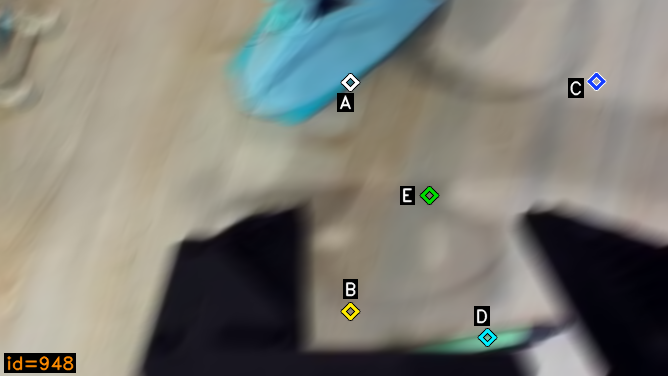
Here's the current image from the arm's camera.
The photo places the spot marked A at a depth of 38.7 cm.
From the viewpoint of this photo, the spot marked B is 37.7 cm away.
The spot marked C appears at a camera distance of 39.8 cm.
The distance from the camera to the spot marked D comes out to 36.8 cm.
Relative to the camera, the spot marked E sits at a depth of 38.8 cm.
